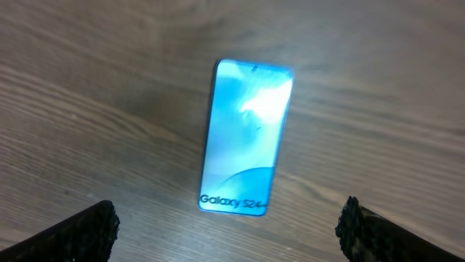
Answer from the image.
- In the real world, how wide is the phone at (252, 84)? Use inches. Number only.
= 2.9
